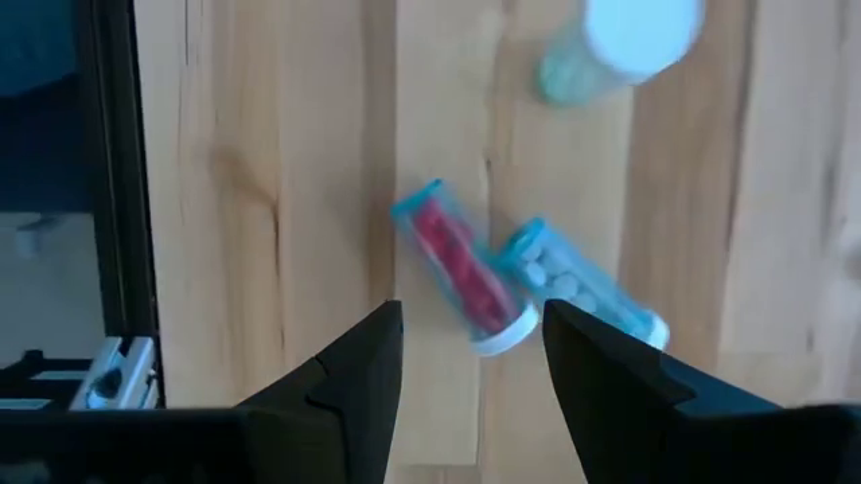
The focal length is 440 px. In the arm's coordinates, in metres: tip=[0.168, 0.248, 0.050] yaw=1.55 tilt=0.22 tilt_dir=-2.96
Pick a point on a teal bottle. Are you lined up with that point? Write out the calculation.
Teal bottle: at (579, 281)
Where the gripper would land: (474, 277)
Error right in the image ≈ 0.041 m
Error up in the image ≈ -0.004 m
Image right, in the arm's axes = (cos(yaw), sin(yaw)) = (cos(1.55), sin(1.55)) = (0.021, 1.000)
Image up, in the arm's axes = (-sin(yaw), cos(yaw)) = (-1.000, 0.021)
Move = error right × image right + error up × image up = 0.041 × (0.021, 1.000) + (-0.004) × (-1.000, 0.021) = (0.005, 0.041) m
Goal = tip + move = (0.168, 0.248) + (0.005, 0.041) = (0.173, 0.289) m
Length of the move = √(0.005² + 0.041²) = 0.041 m
Lined up (within 0.02 m)? 0.041 ≥ 0.02, so no
